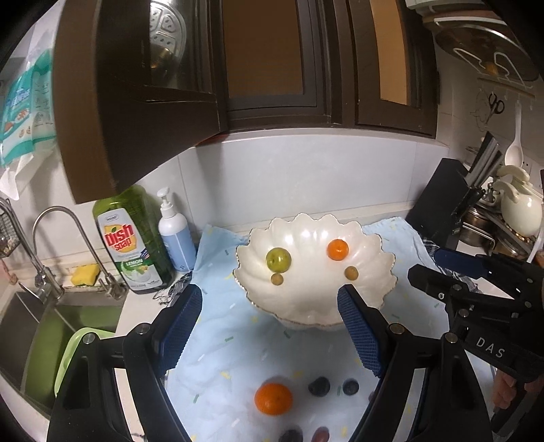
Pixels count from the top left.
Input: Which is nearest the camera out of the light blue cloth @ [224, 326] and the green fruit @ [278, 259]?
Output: the light blue cloth
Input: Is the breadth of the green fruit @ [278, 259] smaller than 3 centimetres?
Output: no
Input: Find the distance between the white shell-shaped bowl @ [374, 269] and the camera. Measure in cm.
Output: 34.8 centimetres
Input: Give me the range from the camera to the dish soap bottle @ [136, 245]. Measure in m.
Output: 0.311 metres
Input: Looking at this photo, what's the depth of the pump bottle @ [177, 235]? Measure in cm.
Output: 36.2 centimetres
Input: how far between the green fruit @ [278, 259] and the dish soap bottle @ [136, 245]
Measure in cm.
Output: 25.8 centimetres
